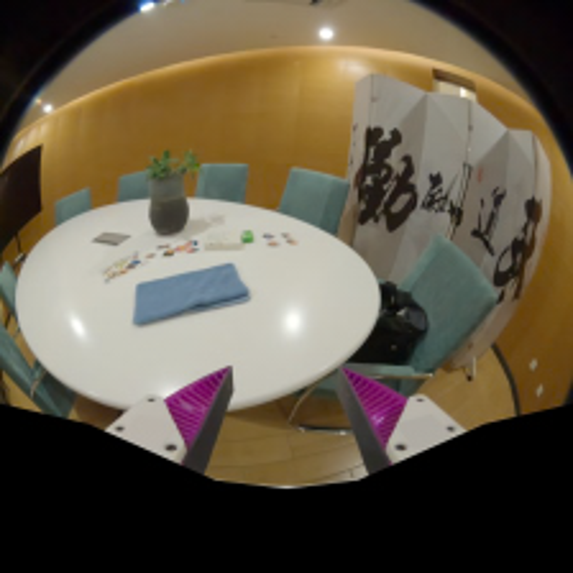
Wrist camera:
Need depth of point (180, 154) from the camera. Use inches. 96.9 inches
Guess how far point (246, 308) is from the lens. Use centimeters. 60.1 centimeters
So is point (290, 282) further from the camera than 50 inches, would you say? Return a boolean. false
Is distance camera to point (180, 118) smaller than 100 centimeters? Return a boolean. false
